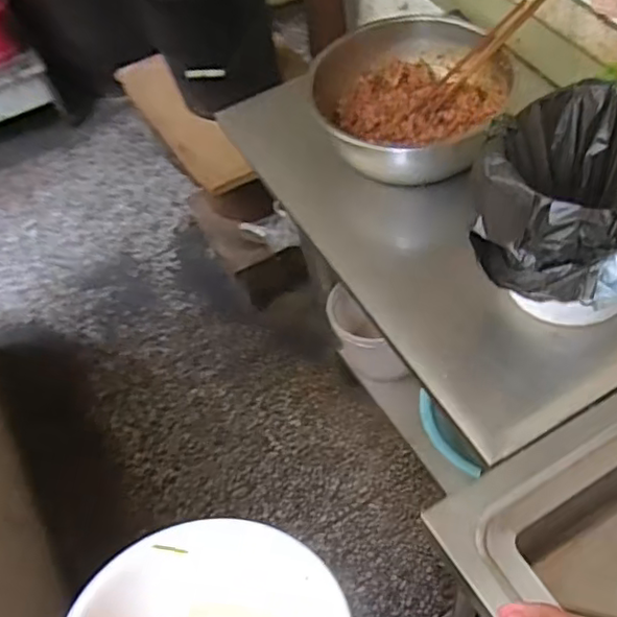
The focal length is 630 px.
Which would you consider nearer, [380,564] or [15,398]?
[380,564]

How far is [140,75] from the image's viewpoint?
179.6cm

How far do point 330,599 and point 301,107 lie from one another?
3.085 ft

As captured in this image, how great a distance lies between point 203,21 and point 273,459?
3.251 feet

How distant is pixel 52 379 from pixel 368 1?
126.4 centimetres

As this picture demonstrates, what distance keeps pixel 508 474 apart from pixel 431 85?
0.657 metres

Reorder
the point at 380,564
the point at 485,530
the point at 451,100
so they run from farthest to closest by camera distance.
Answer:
the point at 380,564 > the point at 451,100 > the point at 485,530

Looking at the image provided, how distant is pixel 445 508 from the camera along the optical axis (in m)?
0.666

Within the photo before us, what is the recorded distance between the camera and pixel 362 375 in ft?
4.878

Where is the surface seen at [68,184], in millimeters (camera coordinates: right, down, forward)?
(-793, -387, 2445)

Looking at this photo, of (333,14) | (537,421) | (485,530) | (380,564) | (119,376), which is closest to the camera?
(485,530)

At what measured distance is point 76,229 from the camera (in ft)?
7.525

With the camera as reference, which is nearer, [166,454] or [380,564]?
[380,564]

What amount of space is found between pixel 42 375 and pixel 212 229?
0.628m

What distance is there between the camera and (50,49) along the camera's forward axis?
2563mm

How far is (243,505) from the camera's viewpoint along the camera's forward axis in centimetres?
155.3

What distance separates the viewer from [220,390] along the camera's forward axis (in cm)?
178.8

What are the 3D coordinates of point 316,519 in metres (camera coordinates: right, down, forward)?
(0.020, 0.520, 1.493)

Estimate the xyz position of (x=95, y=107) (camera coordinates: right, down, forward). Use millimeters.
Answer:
(-755, -702, 2689)

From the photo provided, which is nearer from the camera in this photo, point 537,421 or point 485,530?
point 485,530

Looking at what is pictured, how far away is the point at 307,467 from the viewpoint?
5.200 ft

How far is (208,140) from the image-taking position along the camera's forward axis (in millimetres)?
1611

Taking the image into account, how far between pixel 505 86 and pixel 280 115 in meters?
0.407
